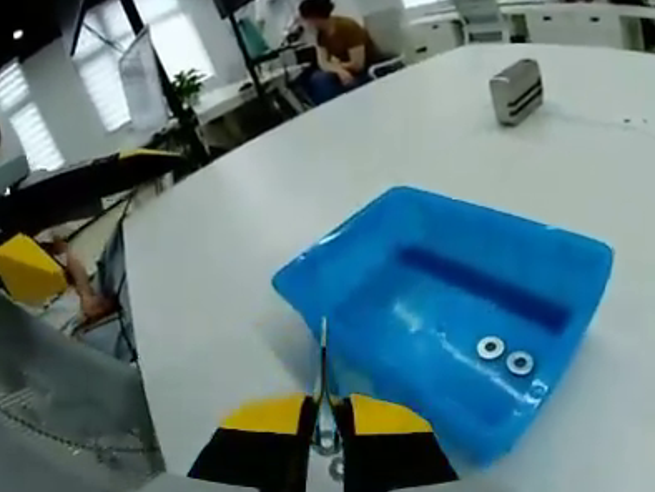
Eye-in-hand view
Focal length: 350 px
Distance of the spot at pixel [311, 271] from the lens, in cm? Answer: 22.8 cm.
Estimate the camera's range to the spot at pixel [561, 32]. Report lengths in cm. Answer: 166.3 cm.
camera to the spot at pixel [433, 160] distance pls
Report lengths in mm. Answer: 386 mm.
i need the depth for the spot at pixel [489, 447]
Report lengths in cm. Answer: 9.8 cm.
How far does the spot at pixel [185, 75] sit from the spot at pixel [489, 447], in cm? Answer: 330.4 cm.
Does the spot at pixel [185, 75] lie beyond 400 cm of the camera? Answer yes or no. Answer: No.
